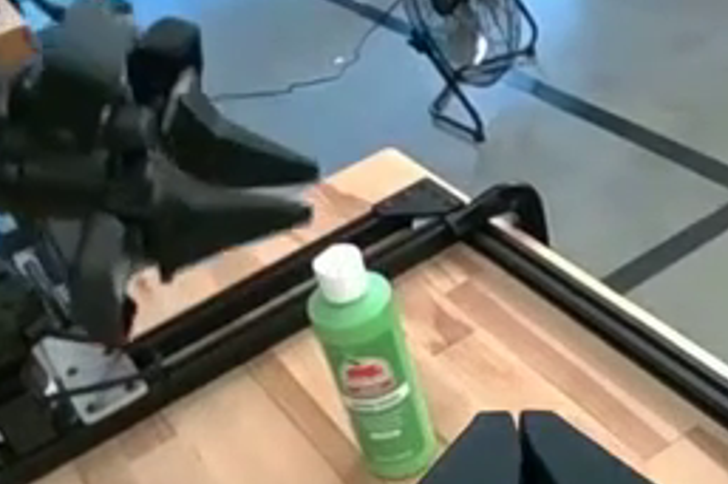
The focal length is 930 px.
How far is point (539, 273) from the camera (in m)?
0.719
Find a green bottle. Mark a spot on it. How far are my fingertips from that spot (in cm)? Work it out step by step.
Where the fingertips would meet: at (535, 459), depth ≈ 10.9 cm
Green bottle: at (352, 307), depth ≈ 51.9 cm
Forward = object depth − fingertip depth = 51.9 − 10.9 = 41.0 cm
Right of the fingertips ≈ -6.3 cm
Down from the fingertips ≈ -1.6 cm
Distance = √(forward² + right² + down²) = √(41.0² + (-6.3)² + (-1.6)²) = 41.5 cm
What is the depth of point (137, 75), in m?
0.476
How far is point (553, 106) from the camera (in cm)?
270.1
